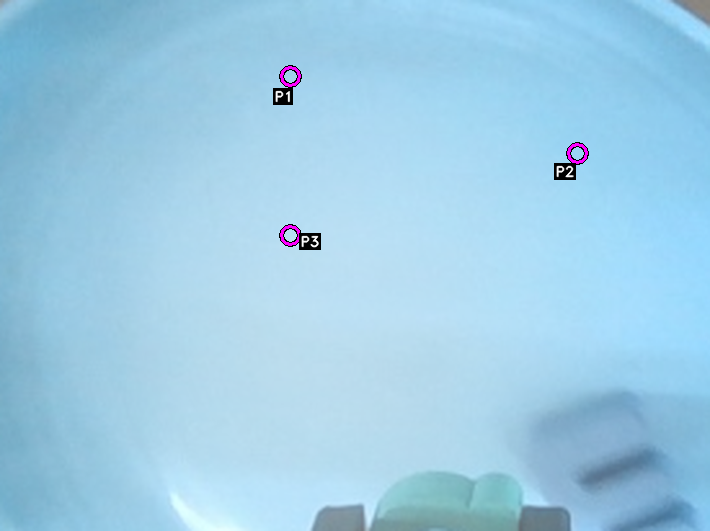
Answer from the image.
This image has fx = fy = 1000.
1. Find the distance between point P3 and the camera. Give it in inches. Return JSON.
{"value_in": 7.6}
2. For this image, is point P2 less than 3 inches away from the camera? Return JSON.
{"value": false}
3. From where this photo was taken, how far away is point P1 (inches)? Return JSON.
{"value_in": 7.0}
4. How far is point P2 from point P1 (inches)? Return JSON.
{"value_in": 2.1}
